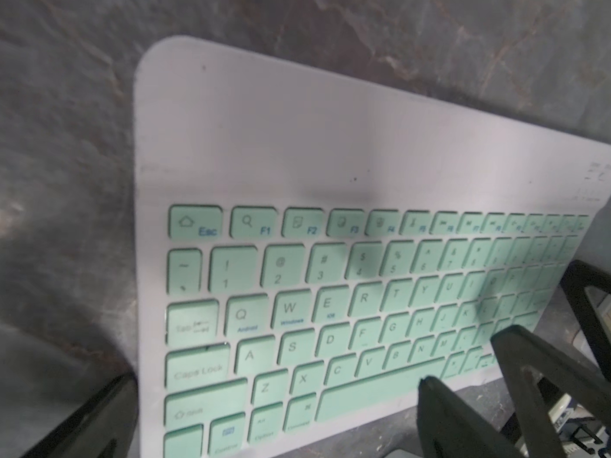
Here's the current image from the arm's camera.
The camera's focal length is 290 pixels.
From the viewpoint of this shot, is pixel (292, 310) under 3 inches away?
no
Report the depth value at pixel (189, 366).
Pixel (189, 366) is at a depth of 3.6 inches.
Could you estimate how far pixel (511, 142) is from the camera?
In camera coordinates, pixel (511, 142) has a depth of 5.1 inches.
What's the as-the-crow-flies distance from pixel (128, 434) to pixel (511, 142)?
Measured in 3D, the distance from pixel (128, 434) to pixel (511, 142) is 6.8 inches.
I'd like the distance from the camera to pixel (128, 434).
Along the camera's viewing axis, pixel (128, 434) is 3.4 inches out.
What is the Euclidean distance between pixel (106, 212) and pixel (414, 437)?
From pixel (106, 212) to pixel (414, 437) it is 8.9 inches.
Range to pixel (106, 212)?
The depth at pixel (106, 212) is 2.6 inches.
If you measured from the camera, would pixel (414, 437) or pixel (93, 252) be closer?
Out of pixel (414, 437) and pixel (93, 252), closest to the camera is pixel (93, 252).
